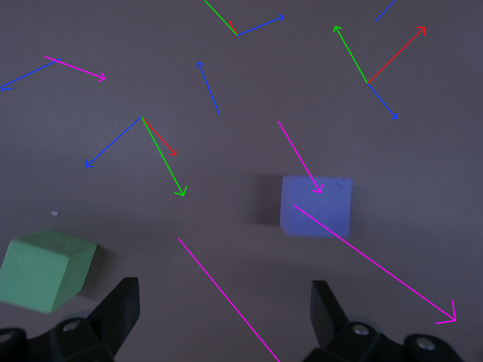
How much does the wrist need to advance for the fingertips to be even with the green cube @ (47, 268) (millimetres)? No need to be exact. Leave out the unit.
117
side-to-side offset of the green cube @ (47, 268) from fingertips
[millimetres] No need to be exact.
left 182
